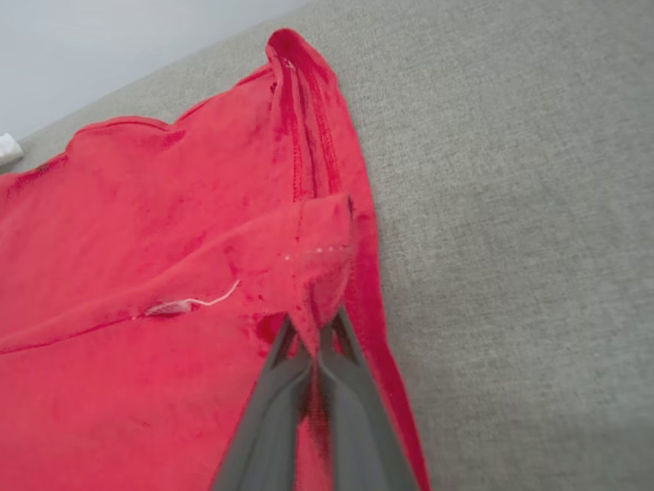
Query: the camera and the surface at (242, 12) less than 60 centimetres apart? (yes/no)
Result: yes
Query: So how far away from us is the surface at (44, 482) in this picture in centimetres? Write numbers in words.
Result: fifteen centimetres
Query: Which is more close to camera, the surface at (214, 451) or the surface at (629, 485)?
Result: the surface at (629, 485)
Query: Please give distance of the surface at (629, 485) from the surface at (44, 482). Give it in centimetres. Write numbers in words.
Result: twenty-one centimetres
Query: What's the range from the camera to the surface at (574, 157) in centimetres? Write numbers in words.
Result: fifteen centimetres
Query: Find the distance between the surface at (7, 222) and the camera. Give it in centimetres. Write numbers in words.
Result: twenty-four centimetres
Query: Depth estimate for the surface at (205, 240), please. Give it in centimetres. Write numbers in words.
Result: seventeen centimetres
